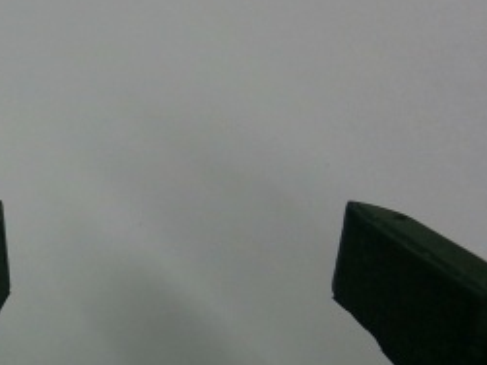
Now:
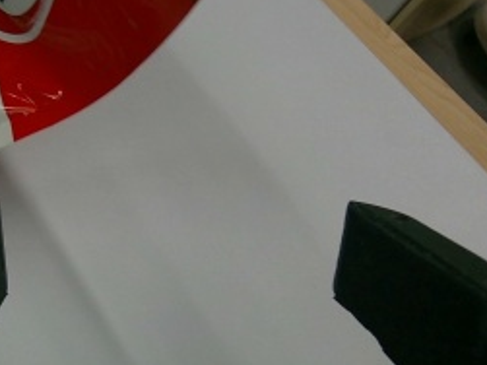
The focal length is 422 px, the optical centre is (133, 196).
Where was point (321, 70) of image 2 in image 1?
out of view
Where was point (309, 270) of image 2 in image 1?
[280, 23]
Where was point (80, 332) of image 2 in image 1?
[52, 92]
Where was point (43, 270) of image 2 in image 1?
[1, 49]
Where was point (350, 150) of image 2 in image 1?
out of view
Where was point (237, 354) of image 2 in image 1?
[224, 92]
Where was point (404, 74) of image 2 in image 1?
out of view
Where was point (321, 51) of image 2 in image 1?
out of view
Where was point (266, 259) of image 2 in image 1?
[234, 18]
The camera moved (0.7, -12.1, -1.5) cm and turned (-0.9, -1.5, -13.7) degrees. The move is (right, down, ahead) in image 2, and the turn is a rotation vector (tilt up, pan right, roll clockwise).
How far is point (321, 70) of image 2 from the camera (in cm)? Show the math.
In image 1: out of view, so can't triangulate
Estimated depth: about 33.3 cm
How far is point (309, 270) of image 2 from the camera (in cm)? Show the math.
In image 1: (280, 23)
Lens distortion: small
Without the rotation = (280, 23) rotated by (0.9, 1.5, 13.7) degrees = (332, 55)
Shift in y = 55 - 270 = -215 px
Pixels from centre = 55 - 196 = -141 px
Depth = (focal length * move down - pixels from centre * move ahead) / shift = (422 * (-12.1) - (-141) * (-1.5)) / (-215) = (-5106.2 - 211.5) / (-215) = -5317.7 / (-215) = 24.7 cm
